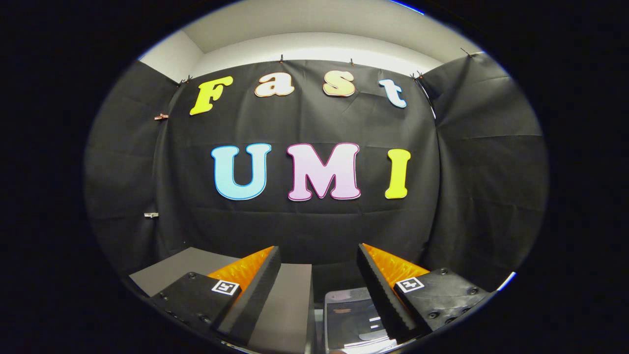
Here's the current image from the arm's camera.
Give me the range from the camera to the surface at column 185, row 150.
=> About 72.4cm
Give me the range from the camera to the surface at column 394, row 157.
=> About 86.2cm
Give me the range from the camera to the surface at column 289, row 242.
=> About 79.2cm
Give me the range from the camera to the surface at column 394, row 128.
=> About 87.8cm
Give me the range from the camera to the surface at column 241, row 188.
=> About 77.5cm
Give me the range from the camera to the surface at column 230, row 98.
=> About 75.7cm
